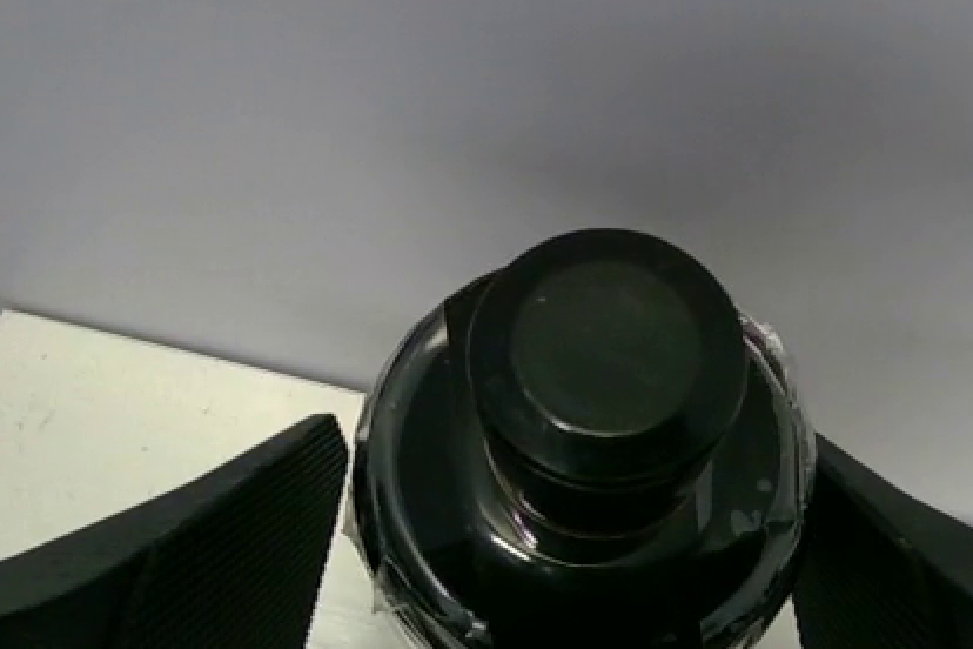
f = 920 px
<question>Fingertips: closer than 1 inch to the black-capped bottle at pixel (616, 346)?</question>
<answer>no</answer>
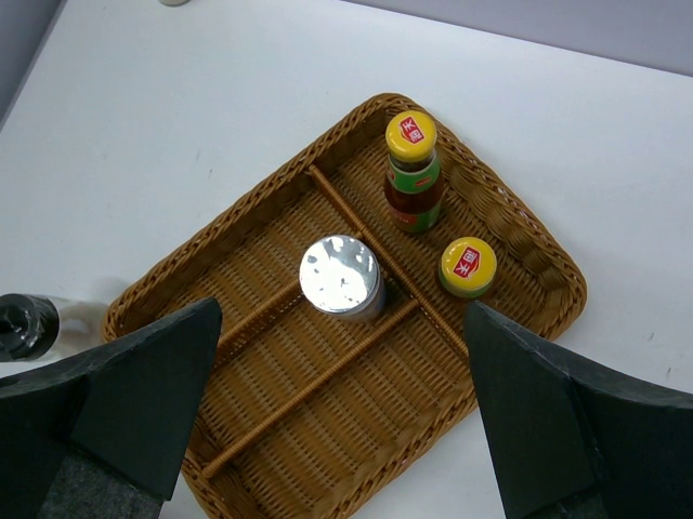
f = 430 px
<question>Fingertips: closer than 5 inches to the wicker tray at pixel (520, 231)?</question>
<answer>no</answer>
